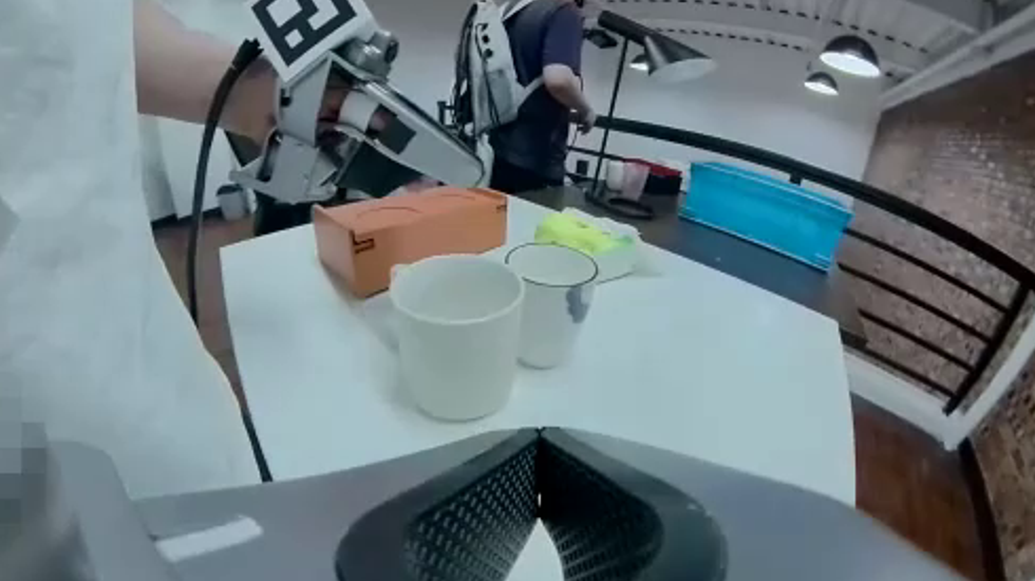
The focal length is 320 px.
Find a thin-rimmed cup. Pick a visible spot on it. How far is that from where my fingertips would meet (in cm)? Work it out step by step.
Where the fingertips would meet: pixel (518, 424), depth ≈ 10.7 cm
Thin-rimmed cup: pixel (550, 305), depth ≈ 24.4 cm
Ahead = object depth − fingertip depth = 24.4 − 10.7 = 13.7 cm
Right of the fingertips ≈ 1.6 cm
Down from the fingertips ≈ -2.9 cm
Straight-line distance = √(ahead² + right² + down²) = √(13.7² + 1.6² + (-2.9)²) = 14.1 cm
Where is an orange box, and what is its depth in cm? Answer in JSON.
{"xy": [410, 241], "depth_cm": 36.8}
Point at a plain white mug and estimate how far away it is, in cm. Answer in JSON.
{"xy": [461, 339], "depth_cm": 18.3}
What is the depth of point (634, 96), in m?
5.104
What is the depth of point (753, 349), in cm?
32.9
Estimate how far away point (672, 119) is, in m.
4.839
